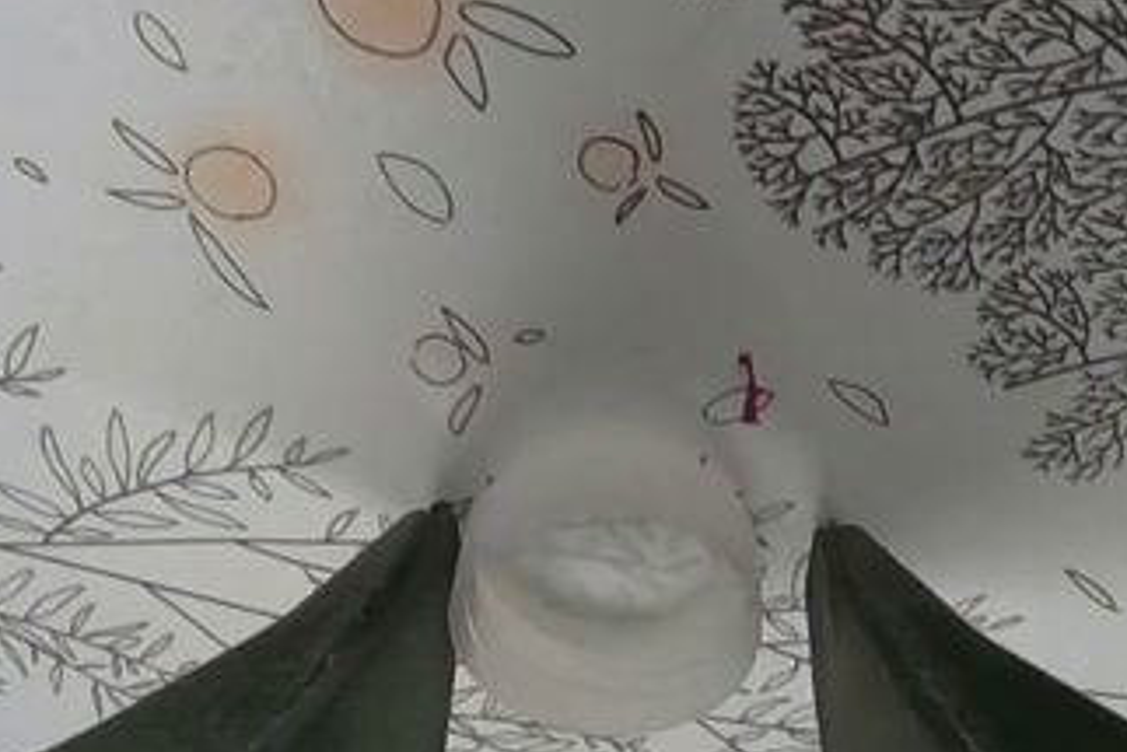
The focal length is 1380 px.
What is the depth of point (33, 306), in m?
0.139
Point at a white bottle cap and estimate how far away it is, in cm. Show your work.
Pixel: (607, 585)
Edge pixels: (607, 421), (607, 732)
Size in the image = 732 - 421 = 311 px
True size ≈ 3.4 cm
Depth = focal length · true size / size in the image = 1380 · 3.4 / 311 = 15.1 cm
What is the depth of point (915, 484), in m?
0.144
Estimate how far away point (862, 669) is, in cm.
11.2
